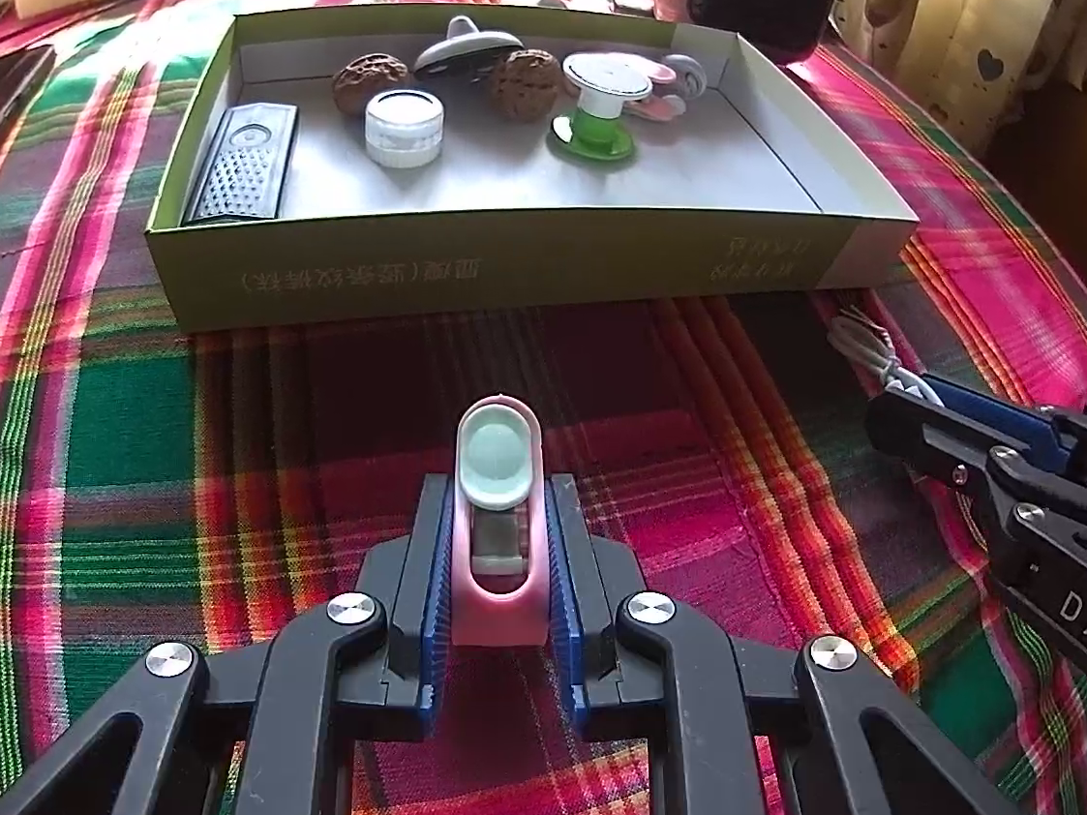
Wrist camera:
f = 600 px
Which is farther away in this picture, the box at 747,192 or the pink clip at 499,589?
The box is the more distant one.

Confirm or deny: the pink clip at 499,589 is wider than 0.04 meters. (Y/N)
N.

